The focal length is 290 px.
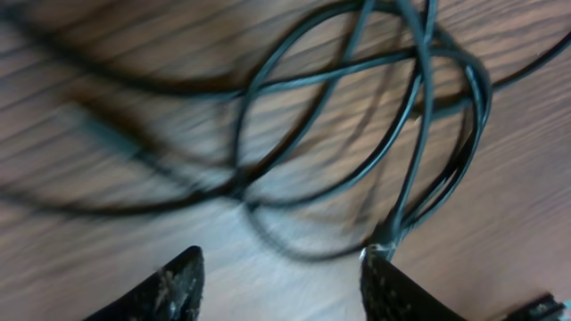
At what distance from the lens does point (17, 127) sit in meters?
0.102

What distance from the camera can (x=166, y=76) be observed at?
0.109m

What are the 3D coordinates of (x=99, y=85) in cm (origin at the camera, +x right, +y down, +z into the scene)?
(-6.7, -2.7, 10.3)

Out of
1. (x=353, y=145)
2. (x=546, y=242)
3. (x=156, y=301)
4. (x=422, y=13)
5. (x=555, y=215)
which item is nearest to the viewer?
(x=156, y=301)

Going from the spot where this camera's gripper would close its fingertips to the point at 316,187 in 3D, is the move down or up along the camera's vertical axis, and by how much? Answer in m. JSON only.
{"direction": "up", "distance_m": 0.019}

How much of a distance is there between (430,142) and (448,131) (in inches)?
0.49

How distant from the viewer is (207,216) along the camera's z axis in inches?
5.73

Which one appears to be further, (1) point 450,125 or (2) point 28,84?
(1) point 450,125

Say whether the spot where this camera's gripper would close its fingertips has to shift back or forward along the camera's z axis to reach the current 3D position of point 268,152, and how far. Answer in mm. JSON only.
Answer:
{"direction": "forward", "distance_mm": 43}

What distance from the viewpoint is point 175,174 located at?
12.9cm

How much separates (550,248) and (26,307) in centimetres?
42.7

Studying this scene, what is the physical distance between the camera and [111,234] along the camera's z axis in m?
0.134

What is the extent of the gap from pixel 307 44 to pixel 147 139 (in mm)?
76

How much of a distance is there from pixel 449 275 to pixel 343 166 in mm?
183

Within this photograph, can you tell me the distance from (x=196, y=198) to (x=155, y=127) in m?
0.040

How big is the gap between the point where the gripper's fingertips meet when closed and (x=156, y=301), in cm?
4.3

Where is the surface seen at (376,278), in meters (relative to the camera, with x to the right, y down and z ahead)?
(0.025, 0.033, 0.080)

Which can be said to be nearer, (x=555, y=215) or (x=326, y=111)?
(x=326, y=111)

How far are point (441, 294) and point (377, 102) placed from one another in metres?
0.224

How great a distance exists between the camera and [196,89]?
11.4cm

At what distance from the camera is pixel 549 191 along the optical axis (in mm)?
238

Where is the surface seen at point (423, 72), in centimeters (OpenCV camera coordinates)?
(6.7, -4.3, 14.0)

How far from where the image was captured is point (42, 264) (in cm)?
13.1

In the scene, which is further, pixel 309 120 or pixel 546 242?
pixel 546 242

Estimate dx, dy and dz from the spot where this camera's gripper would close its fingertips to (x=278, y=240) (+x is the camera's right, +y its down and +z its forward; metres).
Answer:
(-0.004, 0.013, 0.074)

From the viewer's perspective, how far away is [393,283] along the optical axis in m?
0.071

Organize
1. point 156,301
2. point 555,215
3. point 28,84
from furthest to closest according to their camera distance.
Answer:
1. point 555,215
2. point 28,84
3. point 156,301
